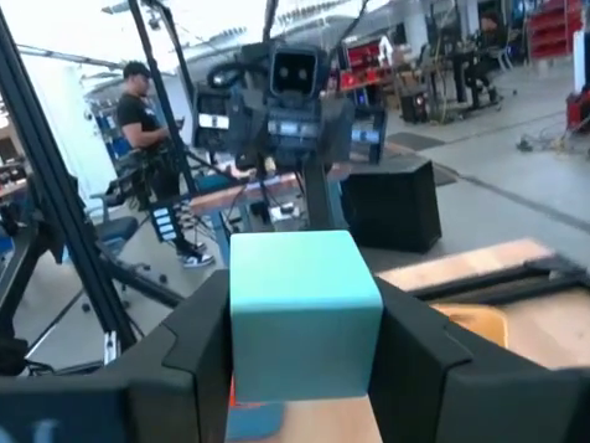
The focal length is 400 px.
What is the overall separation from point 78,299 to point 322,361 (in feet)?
11.71

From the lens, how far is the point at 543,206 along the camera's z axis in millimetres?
2856

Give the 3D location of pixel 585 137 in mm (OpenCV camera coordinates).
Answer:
(2677, -781, 3920)

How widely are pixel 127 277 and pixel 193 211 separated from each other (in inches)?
51.01

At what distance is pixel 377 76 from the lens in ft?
18.24

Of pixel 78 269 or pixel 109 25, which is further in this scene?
pixel 109 25

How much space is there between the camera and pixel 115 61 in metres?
4.51

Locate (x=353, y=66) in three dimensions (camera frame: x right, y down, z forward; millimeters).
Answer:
(786, -2109, 5506)

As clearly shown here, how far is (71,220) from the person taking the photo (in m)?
0.57

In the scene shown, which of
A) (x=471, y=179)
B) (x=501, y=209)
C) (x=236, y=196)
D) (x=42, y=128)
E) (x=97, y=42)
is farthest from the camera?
(x=97, y=42)

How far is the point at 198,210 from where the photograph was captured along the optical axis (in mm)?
1865

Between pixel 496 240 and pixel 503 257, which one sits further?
pixel 496 240

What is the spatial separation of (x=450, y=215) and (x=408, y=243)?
684 millimetres

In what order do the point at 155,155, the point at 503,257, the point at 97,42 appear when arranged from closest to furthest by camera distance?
1. the point at 503,257
2. the point at 155,155
3. the point at 97,42

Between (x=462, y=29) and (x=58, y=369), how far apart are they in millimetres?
6173

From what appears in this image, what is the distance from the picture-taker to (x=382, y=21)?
5.31m

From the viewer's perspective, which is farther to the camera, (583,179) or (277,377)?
(583,179)

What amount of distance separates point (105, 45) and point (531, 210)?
14.916 feet

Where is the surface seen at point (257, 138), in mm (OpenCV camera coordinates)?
(-39, -83, 397)

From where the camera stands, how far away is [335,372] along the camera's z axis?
8.9cm

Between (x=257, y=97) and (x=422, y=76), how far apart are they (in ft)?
19.02

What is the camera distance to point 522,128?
15.846 feet

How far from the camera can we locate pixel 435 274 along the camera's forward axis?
0.76 metres
